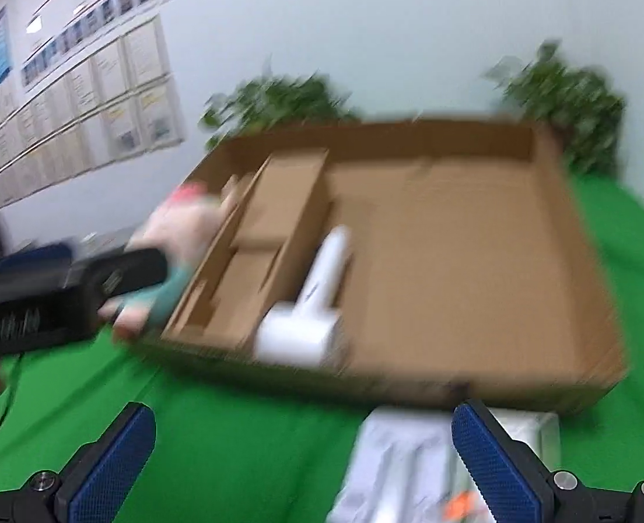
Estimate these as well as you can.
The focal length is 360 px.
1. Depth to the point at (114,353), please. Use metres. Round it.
0.34 m.
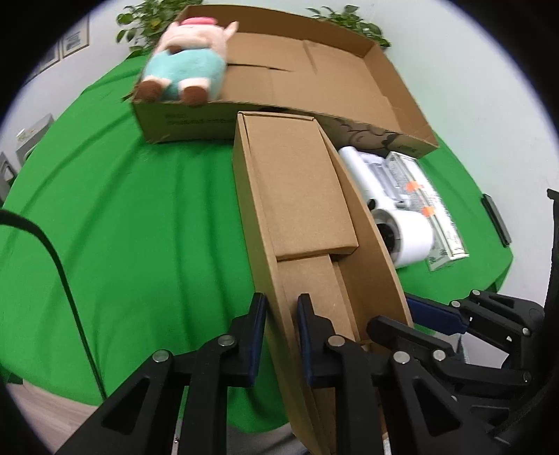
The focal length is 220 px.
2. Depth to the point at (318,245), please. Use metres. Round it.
0.15 m.
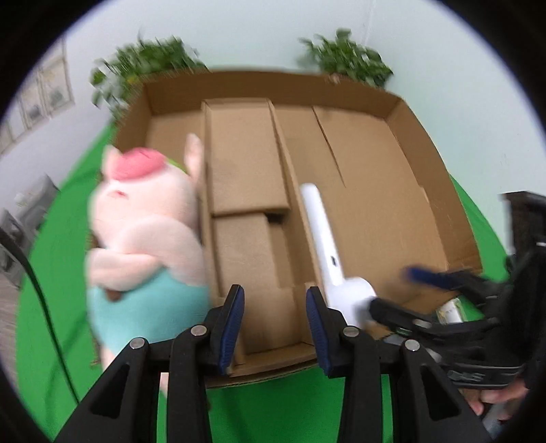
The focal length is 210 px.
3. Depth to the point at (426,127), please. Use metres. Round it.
0.59 m.
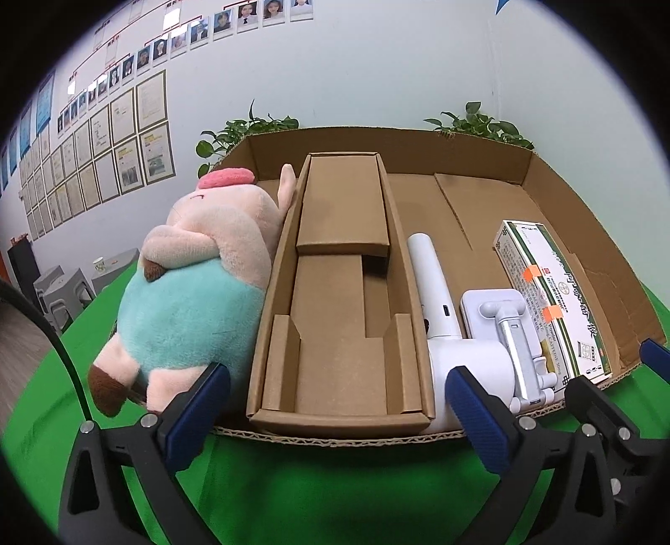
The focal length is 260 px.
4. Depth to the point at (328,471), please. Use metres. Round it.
0.13 m.
